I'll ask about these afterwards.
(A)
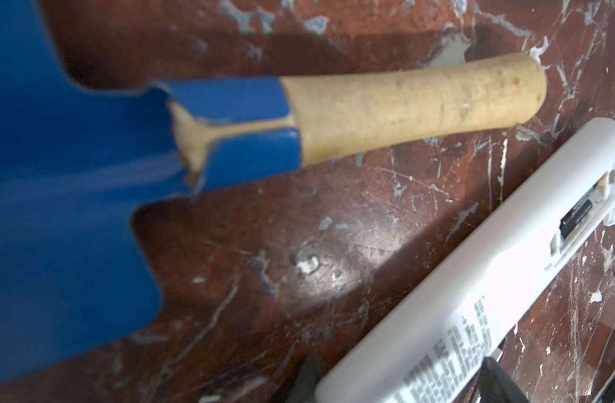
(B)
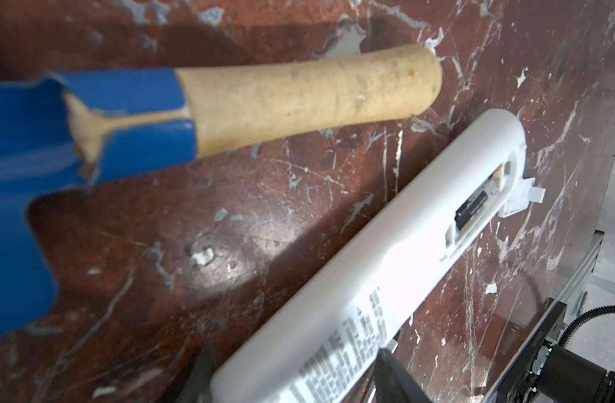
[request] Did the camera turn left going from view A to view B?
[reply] no
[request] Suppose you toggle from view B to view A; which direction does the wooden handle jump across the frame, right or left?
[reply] right
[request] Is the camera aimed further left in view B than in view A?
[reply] no
